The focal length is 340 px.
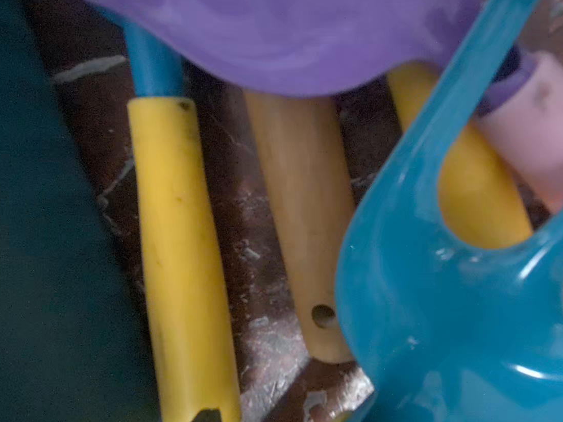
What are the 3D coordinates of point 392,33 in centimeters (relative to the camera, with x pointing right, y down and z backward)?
(2.2, -3.2, -6.7)

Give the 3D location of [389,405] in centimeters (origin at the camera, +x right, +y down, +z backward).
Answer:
(2.6, 4.4, -7.8)

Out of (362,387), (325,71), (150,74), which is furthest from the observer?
(362,387)

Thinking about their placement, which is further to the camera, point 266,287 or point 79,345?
point 266,287

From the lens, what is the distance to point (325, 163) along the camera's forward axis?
0.296 ft

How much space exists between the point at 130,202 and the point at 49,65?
1.97 inches

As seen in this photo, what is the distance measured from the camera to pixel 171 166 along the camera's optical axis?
0.324 ft

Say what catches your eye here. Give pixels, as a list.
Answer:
- rake (439, 327)

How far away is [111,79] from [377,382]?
0.392 feet

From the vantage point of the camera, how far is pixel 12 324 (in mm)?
80

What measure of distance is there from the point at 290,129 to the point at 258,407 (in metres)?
0.098

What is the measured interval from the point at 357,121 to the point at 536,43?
51 millimetres

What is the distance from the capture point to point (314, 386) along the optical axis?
0.397ft

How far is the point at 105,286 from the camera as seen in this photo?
11.4 cm

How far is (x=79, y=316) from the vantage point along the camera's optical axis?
100 millimetres

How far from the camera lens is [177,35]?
68 millimetres

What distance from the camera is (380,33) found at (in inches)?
2.64

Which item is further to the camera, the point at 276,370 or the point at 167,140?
the point at 276,370
